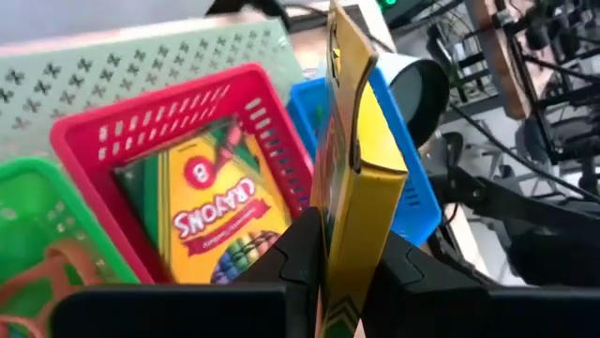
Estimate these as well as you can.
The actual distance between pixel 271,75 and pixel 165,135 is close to 5 in.
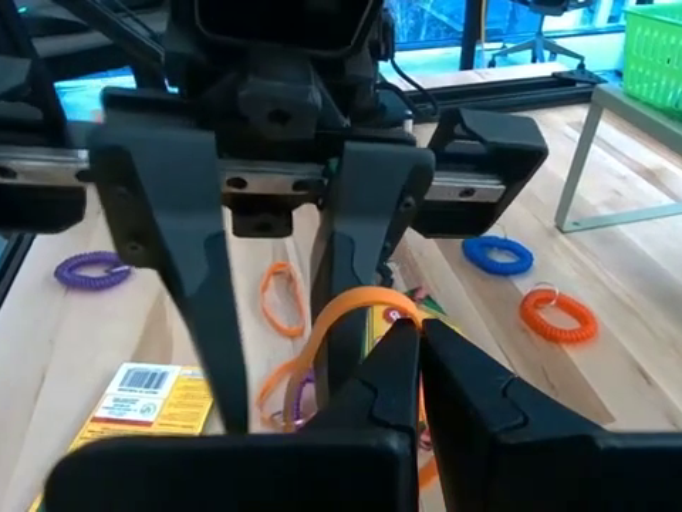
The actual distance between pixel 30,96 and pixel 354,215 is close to 3 in.
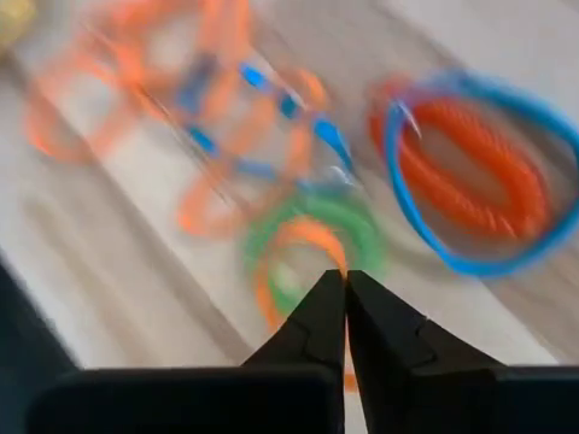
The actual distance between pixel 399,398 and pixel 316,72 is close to 4 in.
